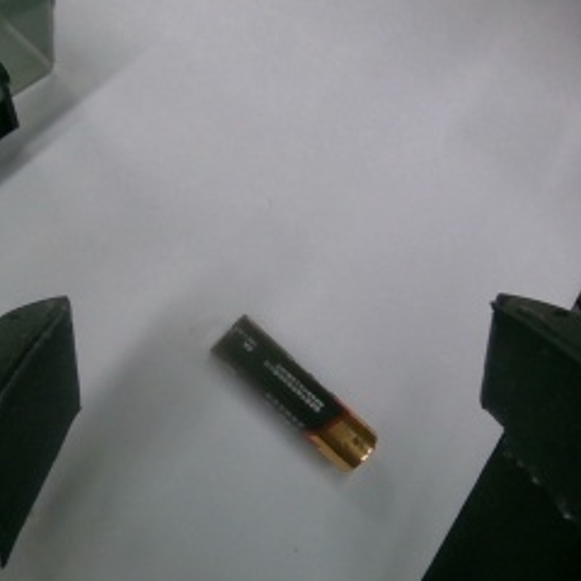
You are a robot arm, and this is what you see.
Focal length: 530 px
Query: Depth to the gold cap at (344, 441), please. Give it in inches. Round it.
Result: 5 inches
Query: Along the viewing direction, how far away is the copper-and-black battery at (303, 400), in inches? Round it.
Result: 5 inches
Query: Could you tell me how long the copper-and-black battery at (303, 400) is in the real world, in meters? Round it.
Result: 0.05 meters
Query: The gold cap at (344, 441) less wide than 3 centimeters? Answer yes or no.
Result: Yes
